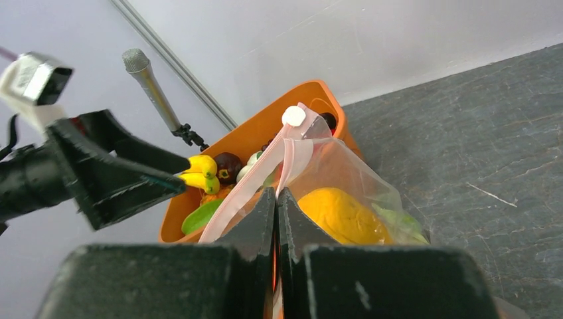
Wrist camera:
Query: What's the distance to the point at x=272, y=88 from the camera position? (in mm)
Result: Approx. 876 millimetres.
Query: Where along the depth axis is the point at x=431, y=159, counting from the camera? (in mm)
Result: Approx. 479 millimetres.
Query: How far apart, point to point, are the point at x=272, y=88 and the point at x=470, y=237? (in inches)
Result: Approx. 26.0 inches.
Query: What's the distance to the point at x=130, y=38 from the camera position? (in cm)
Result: Approx. 86.0 centimetres.
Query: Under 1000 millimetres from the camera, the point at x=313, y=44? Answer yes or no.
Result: Yes.
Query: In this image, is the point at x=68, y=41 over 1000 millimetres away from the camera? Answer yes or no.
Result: No.
